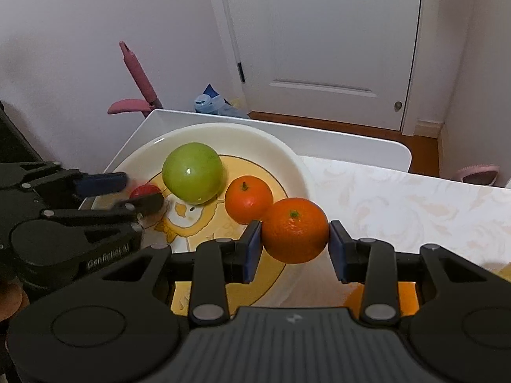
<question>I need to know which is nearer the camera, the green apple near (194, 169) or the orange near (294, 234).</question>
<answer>Pretty sure it's the orange.</answer>
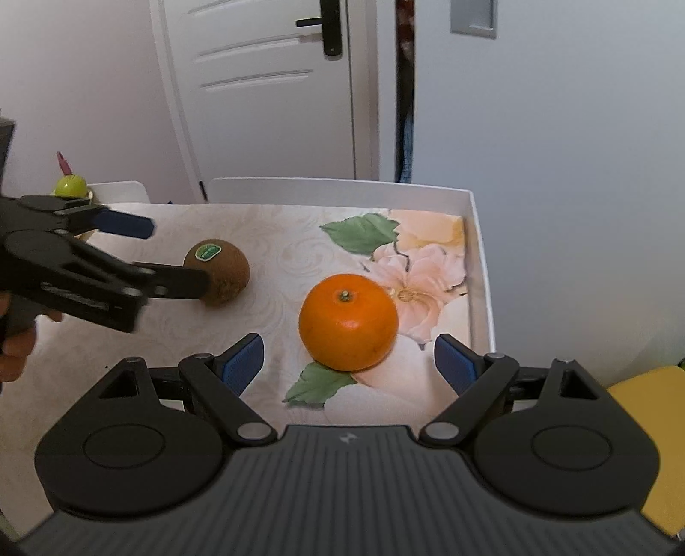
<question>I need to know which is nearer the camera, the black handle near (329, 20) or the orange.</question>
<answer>Pretty sure it's the orange.</answer>
